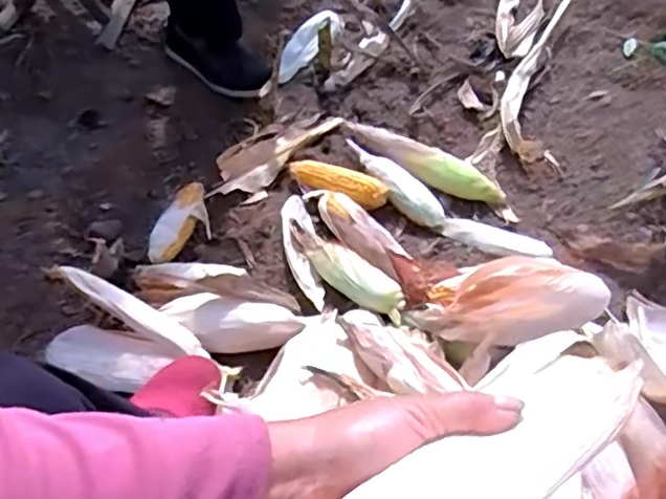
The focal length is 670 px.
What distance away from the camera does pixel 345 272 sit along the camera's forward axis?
0.901 m

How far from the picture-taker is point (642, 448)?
2.460 feet

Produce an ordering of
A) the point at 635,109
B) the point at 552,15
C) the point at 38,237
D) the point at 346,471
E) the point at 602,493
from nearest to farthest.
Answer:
the point at 346,471
the point at 602,493
the point at 38,237
the point at 635,109
the point at 552,15

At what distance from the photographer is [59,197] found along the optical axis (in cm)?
105.4

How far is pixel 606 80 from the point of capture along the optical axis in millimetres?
1232

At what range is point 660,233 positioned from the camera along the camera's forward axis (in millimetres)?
992

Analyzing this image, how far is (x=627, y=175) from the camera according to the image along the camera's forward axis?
106.1 cm

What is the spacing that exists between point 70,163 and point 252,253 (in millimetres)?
368

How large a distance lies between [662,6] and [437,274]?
35.52 inches

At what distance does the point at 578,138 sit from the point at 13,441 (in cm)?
105.5

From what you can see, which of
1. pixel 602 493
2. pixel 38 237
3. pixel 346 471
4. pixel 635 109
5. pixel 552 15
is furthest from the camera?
pixel 552 15

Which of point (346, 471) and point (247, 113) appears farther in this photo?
point (247, 113)

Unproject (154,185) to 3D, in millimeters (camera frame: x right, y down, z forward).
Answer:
(-300, -108, 1118)

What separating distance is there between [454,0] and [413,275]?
2.589 feet

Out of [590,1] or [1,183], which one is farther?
[590,1]

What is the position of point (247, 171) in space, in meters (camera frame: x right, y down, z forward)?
(-0.143, -0.131, 1.114)

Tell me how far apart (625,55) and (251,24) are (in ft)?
2.422

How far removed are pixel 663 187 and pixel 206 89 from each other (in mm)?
796

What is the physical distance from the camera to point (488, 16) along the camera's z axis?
136.0 centimetres

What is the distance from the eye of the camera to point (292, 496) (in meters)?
0.293

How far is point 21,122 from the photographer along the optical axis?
1174 mm

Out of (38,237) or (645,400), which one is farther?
(38,237)

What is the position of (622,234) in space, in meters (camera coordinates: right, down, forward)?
(0.429, -0.023, 0.986)
